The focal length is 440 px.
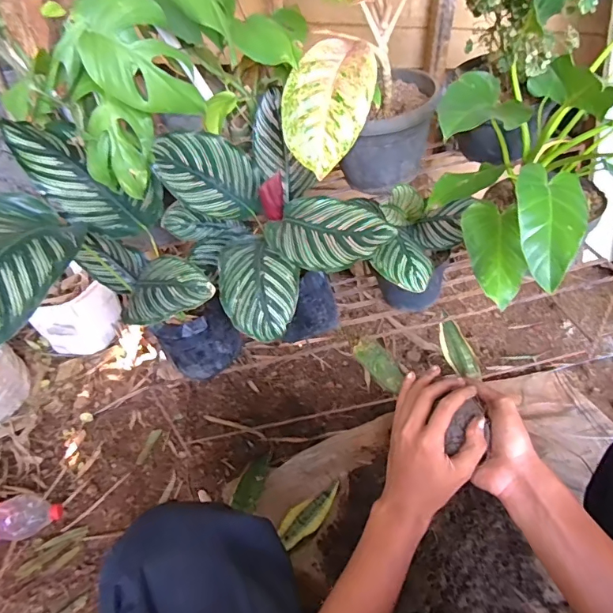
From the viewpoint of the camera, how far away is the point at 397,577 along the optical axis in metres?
0.412

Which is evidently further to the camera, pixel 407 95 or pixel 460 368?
pixel 460 368

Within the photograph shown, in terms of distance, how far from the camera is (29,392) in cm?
140.4

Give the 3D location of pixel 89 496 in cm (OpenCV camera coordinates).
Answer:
(-51.8, 45.4, 108.7)

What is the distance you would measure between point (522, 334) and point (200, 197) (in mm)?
970

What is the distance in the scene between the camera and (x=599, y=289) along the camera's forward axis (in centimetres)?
129.2

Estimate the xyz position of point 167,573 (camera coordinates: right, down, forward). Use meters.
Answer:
(-0.118, 0.226, 0.384)

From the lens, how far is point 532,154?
822 millimetres

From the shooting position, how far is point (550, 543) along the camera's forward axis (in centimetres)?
39.5

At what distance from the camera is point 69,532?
1.027 metres

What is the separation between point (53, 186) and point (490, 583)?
959 millimetres

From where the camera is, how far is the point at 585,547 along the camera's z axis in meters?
0.379

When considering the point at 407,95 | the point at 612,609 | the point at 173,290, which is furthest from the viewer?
the point at 407,95

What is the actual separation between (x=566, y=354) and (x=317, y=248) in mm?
844

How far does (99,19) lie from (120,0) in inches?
1.29

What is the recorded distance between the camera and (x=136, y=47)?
51.8 centimetres

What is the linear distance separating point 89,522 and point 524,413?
102.4 cm

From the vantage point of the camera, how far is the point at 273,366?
4.183ft

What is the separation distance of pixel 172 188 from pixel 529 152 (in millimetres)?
654

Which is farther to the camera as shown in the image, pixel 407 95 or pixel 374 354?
pixel 407 95

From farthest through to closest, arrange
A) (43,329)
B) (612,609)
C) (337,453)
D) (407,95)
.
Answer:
(43,329)
(337,453)
(407,95)
(612,609)

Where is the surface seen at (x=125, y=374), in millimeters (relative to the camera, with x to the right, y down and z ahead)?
(-540, 203, 1353)
